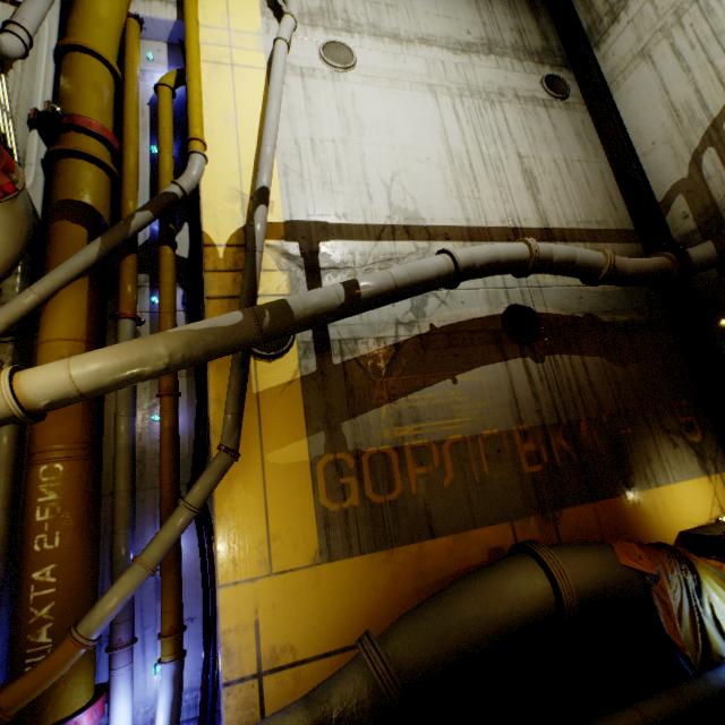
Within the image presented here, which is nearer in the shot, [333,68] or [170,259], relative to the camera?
[170,259]

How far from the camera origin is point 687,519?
6.51 meters

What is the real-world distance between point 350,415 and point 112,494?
11.4ft

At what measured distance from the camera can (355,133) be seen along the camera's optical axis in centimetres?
732

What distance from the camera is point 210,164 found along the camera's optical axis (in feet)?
20.8

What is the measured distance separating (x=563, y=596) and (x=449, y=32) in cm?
1190

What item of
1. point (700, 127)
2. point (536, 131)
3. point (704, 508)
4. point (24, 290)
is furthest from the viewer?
point (536, 131)

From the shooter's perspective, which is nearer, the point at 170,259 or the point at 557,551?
the point at 557,551

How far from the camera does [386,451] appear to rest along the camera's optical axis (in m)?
5.61

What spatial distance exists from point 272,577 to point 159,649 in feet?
5.45

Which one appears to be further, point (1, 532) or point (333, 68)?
point (333, 68)

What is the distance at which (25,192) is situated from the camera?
425 cm

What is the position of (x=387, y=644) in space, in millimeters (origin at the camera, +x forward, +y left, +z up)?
(3930, -276, -3052)

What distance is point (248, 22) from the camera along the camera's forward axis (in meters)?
7.52

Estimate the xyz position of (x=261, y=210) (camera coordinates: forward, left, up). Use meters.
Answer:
(5.74, 1.60, 2.41)

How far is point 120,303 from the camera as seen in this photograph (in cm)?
537

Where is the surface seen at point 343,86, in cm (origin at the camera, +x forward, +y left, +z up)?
(762, 39, 580)

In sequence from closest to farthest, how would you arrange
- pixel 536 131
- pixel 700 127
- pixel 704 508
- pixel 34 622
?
pixel 34 622 < pixel 704 508 < pixel 700 127 < pixel 536 131

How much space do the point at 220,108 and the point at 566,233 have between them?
744cm

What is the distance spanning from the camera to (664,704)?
3.84 meters

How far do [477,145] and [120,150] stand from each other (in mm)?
7133

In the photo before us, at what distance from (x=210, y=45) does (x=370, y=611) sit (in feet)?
33.8

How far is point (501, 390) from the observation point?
639cm
